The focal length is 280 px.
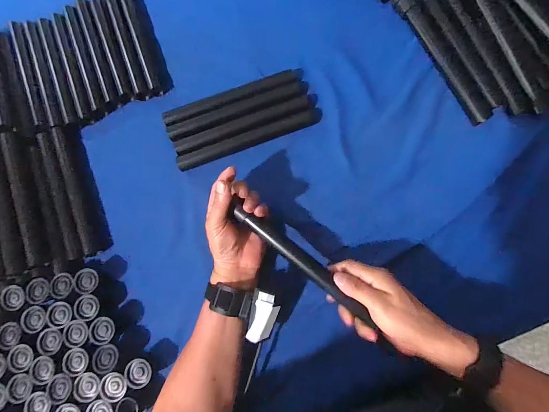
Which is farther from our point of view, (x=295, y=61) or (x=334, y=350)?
(x=295, y=61)

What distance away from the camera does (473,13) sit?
431mm

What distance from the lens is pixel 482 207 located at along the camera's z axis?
39.6 centimetres

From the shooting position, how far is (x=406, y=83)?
1.456 feet

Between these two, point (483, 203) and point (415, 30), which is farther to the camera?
point (415, 30)

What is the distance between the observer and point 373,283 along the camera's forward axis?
1.063 ft

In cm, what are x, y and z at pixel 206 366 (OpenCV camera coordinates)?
(-8.3, 19.6, 34.0)

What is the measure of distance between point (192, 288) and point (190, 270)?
2.7 cm

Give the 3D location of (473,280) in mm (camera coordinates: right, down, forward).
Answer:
(279, 104, 385)

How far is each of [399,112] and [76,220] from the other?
20.97 inches

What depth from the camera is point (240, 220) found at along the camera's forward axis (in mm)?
366

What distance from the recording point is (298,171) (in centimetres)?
43.8

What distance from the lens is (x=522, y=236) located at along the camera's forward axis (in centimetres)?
39.9

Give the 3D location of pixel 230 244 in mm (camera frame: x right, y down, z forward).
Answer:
(-57, 50, 356)

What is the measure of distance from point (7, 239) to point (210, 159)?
1.026 ft

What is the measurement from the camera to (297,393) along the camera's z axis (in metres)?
0.409

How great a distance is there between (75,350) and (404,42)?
673mm

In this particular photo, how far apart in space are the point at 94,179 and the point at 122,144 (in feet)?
0.241

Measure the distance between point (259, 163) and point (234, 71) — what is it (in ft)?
0.590

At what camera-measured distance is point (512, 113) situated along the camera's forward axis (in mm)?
417

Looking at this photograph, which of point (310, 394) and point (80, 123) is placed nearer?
point (310, 394)
